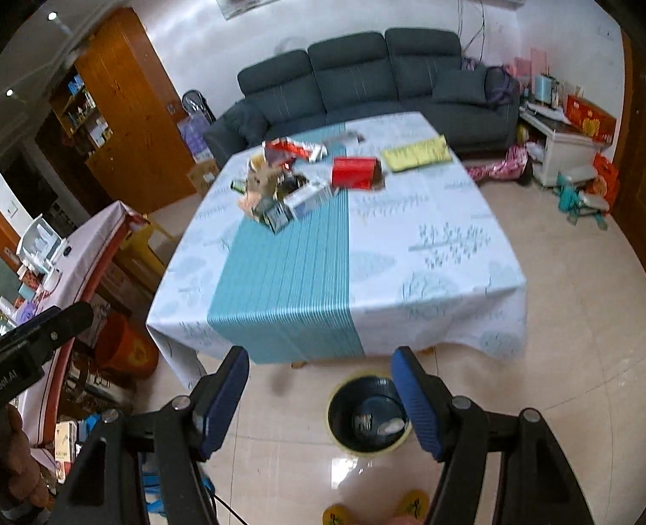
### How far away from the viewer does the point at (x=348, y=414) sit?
About 763 mm

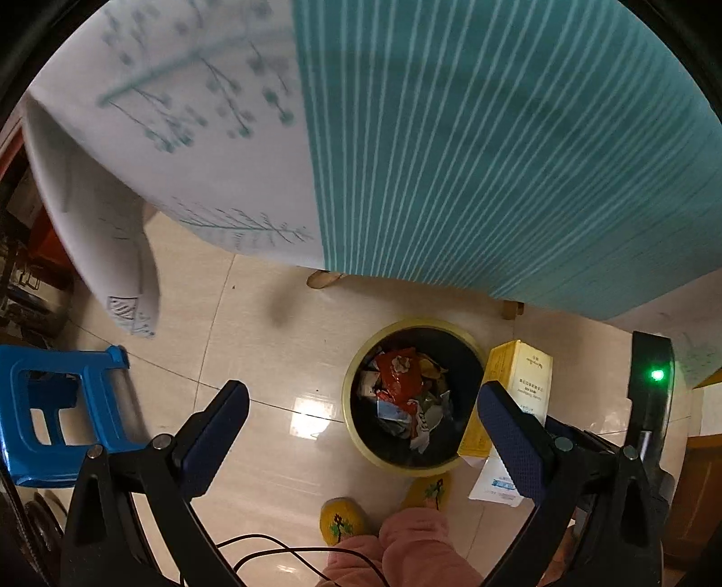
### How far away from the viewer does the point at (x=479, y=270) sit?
About 152 mm

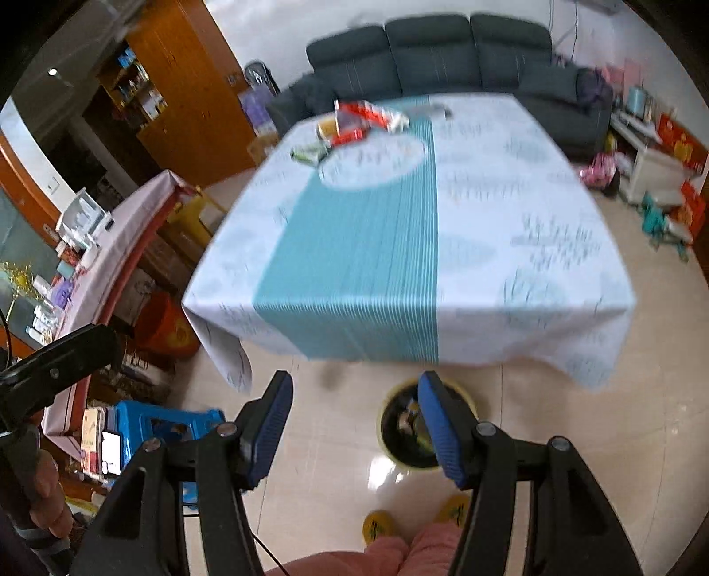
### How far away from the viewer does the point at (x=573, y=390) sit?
About 656 mm

